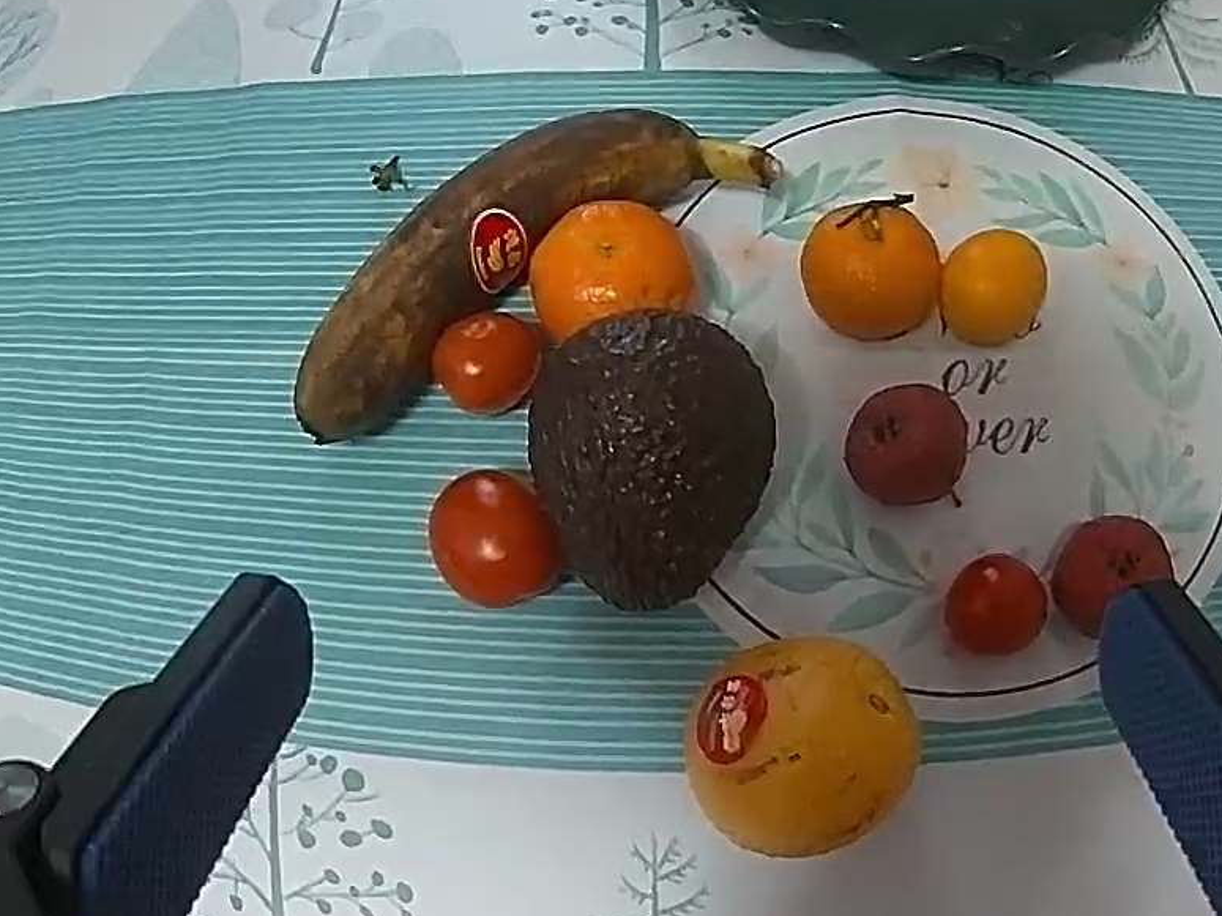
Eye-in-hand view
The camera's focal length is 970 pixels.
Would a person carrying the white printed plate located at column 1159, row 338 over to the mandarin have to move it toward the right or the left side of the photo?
left
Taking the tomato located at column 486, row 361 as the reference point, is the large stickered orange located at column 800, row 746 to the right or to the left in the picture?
right
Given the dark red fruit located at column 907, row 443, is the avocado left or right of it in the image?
left
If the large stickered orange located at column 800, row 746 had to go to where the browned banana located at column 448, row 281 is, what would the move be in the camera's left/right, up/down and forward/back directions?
left: 9.0 centimeters, then up: 9.7 centimeters, then forward: 8.3 centimeters
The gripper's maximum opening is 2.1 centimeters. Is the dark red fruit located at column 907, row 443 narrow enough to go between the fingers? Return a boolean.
false
